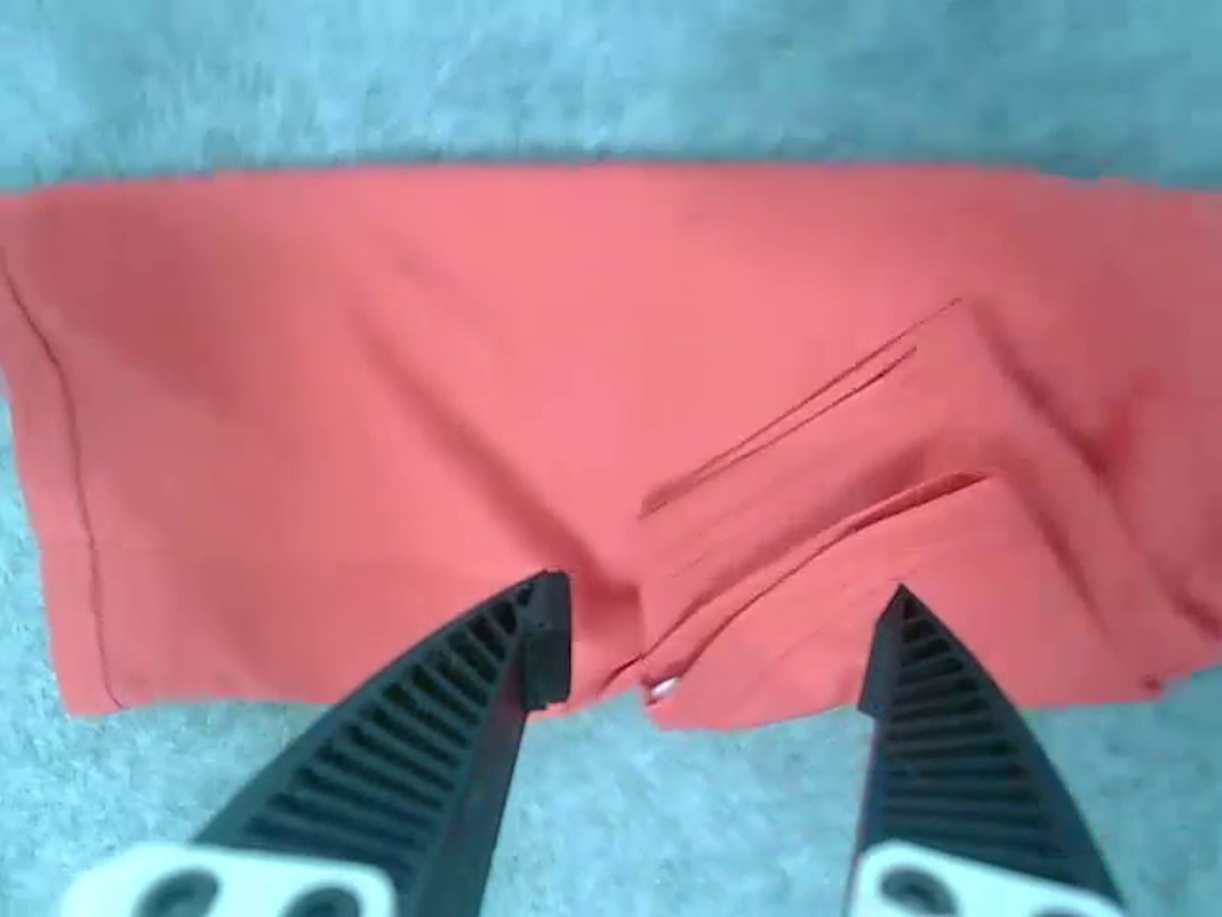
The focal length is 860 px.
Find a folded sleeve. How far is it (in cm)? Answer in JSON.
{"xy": [841, 480], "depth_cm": 21.5}
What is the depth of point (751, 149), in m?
0.21
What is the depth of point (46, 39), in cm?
23.3
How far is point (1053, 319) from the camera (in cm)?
19.3
